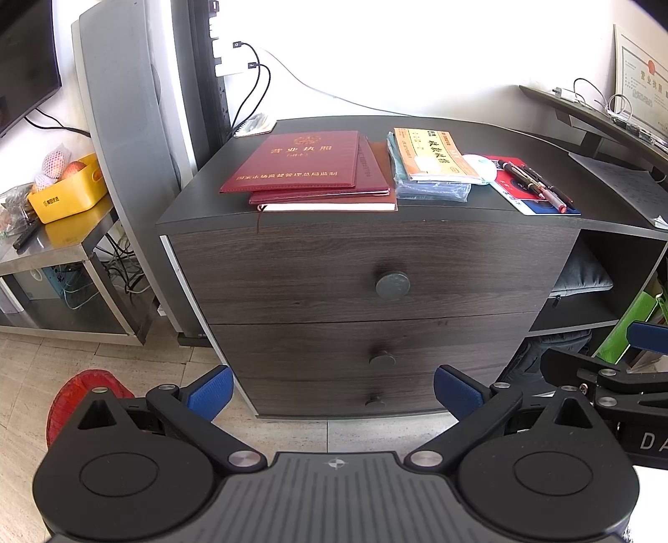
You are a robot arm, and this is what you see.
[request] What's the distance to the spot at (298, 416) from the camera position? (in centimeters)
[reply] 71.4 centimeters from the camera.
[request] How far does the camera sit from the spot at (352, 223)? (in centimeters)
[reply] Its depth is about 33.4 centimeters.
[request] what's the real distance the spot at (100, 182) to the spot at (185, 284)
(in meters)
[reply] 0.537 meters
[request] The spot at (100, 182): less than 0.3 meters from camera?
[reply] No
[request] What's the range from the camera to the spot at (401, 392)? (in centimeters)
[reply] 62.2 centimeters.
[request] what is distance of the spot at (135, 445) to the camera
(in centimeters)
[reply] 5.6 centimeters from the camera.
